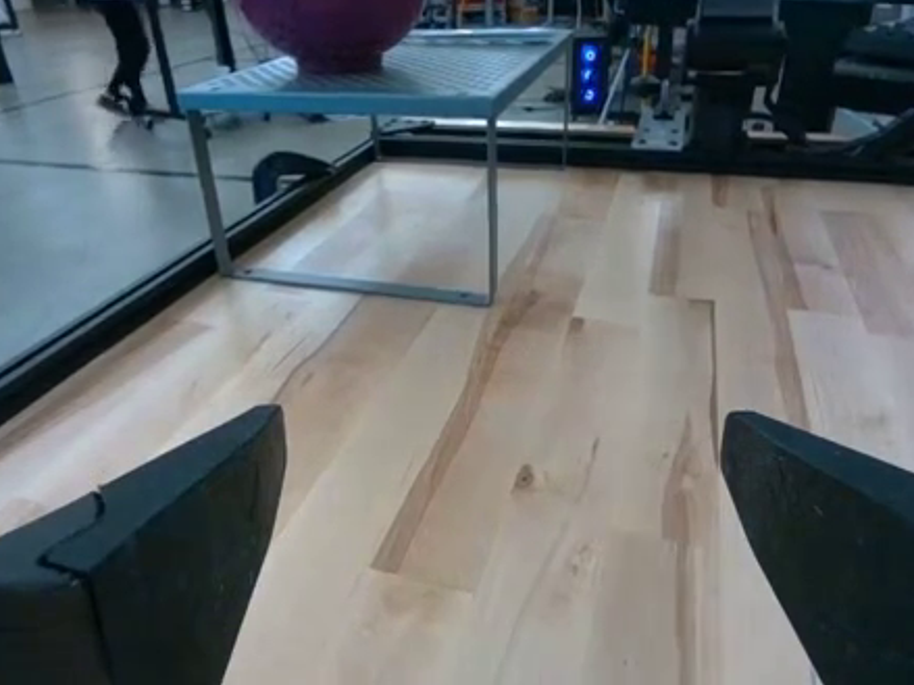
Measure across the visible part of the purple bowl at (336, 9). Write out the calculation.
Physical size: about 14.3 cm
Edge pixels: (244, 15), (419, 15)
Apparent size = 419 - 244 = 175 px
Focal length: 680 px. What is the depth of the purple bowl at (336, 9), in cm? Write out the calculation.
Distance from the camera = focal length * physical size / apparent size = 680 * 14.3 / 175 = 55.6 cm
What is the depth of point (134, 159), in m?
2.89
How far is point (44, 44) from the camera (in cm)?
446.3
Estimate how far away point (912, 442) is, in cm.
41.6
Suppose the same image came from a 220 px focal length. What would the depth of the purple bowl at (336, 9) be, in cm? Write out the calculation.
Distance from the camera = focal length * physical size / apparent size = 220 * 14.3 / 175 = 18.0 cm
